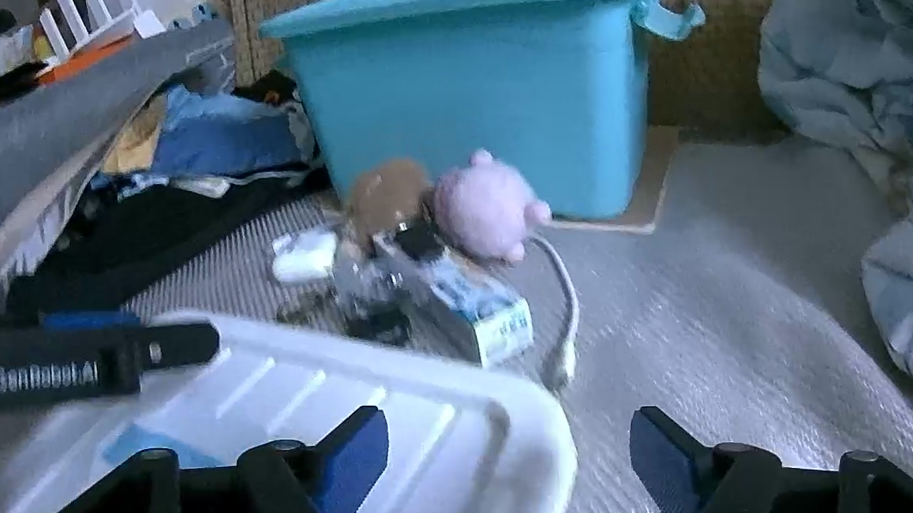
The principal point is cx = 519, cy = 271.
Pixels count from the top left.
Estimate the camera-relative 3D coordinates of the plush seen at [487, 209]. Units: mm. Axes: x forward, y right, z down.
Answer: [306, -11, -39]
